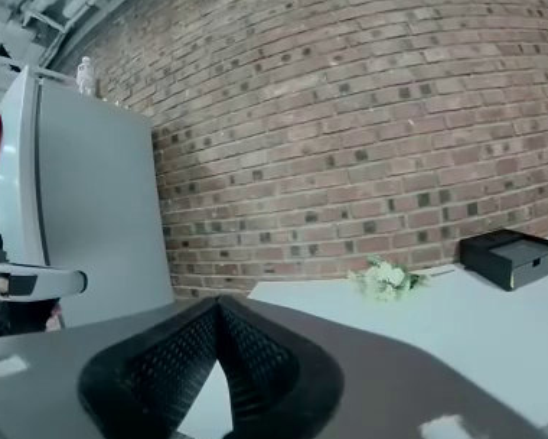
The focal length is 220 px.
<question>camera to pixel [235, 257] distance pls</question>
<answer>Roughly 86.8 cm</answer>
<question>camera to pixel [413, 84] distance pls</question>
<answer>Roughly 63.4 cm</answer>
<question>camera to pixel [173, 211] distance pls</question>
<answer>Roughly 90.9 cm</answer>
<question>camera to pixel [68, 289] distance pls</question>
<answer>Roughly 16.3 cm</answer>
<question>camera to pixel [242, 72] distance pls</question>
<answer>Roughly 74.9 cm</answer>
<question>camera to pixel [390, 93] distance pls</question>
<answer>Roughly 65.7 cm</answer>
